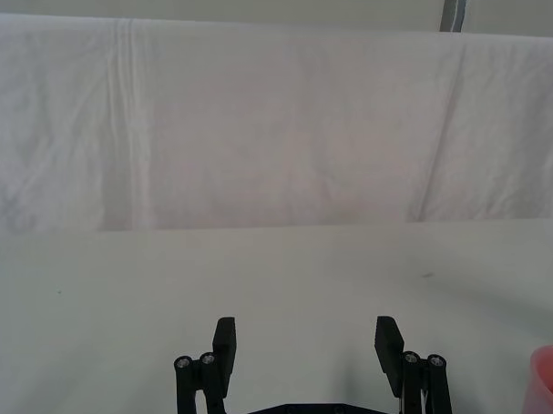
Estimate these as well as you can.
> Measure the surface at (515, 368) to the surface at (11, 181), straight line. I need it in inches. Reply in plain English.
The estimated distance from the surface at (11, 181) to the surface at (515, 368) is 26.9 inches.
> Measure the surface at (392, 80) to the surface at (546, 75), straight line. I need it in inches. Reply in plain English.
The estimated distance from the surface at (546, 75) to the surface at (392, 80) is 10.0 inches.
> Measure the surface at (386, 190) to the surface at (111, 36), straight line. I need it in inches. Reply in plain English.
The estimated distance from the surface at (111, 36) to the surface at (386, 190) is 18.7 inches.
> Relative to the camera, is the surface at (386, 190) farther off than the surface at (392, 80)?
Yes
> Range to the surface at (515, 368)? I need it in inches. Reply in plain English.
The surface at (515, 368) sits 12.3 inches from the camera.
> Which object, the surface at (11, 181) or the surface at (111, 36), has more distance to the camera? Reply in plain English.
Out of the surface at (11, 181) and the surface at (111, 36), the one further from the camera is the surface at (11, 181).
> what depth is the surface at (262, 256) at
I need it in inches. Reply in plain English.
From the viewpoint of this photo, the surface at (262, 256) is 19.2 inches away.
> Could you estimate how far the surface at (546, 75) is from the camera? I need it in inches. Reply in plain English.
From the lens, the surface at (546, 75) is about 21.8 inches away.
